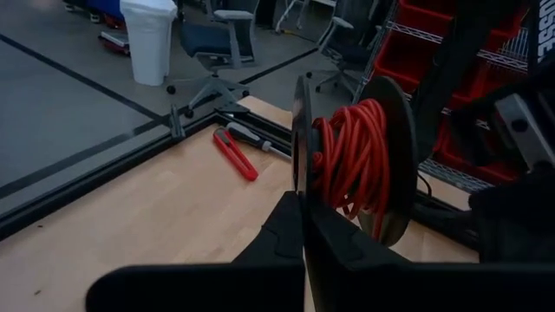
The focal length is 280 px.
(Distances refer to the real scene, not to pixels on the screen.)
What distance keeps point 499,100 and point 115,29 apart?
12.097 feet

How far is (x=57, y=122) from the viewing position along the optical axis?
5.646 feet

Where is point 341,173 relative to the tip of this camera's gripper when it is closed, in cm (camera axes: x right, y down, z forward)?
(1.5, -1.3, 0.2)

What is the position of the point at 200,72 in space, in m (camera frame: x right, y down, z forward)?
(-0.759, -0.831, 2.702)

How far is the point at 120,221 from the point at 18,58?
9.172ft

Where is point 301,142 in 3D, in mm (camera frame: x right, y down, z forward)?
(9, -7, 118)

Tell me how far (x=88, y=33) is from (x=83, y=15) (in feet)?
2.054

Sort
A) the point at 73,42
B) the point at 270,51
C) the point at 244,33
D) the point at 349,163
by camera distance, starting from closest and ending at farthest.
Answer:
the point at 349,163 → the point at 244,33 → the point at 73,42 → the point at 270,51

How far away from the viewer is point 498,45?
1.388 meters

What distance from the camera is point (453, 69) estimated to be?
387 millimetres

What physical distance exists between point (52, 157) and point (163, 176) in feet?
4.786

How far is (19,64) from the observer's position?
217.2cm

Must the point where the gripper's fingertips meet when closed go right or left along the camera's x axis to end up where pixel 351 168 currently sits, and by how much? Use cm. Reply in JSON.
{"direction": "right", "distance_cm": 1.8}

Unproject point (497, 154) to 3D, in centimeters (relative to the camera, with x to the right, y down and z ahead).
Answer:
(11.3, -0.2, 14.4)

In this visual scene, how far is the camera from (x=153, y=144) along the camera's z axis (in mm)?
494

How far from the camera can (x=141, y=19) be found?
6.663ft

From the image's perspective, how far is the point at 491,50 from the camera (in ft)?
4.684

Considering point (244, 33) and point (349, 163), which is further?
point (244, 33)

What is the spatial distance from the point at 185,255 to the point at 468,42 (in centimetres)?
46.5

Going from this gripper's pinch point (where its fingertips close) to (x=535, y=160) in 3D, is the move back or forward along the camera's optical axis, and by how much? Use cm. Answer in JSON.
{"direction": "forward", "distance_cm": 1.8}

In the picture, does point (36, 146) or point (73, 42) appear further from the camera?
point (73, 42)

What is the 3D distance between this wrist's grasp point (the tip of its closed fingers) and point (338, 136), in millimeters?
33

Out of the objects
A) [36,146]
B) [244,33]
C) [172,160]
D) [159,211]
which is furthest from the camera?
[244,33]

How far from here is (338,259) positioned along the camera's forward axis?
6.3 centimetres

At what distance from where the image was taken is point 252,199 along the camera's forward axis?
0.463 metres

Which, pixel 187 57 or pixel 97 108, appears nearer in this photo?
pixel 97 108

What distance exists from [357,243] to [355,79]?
325.9 centimetres
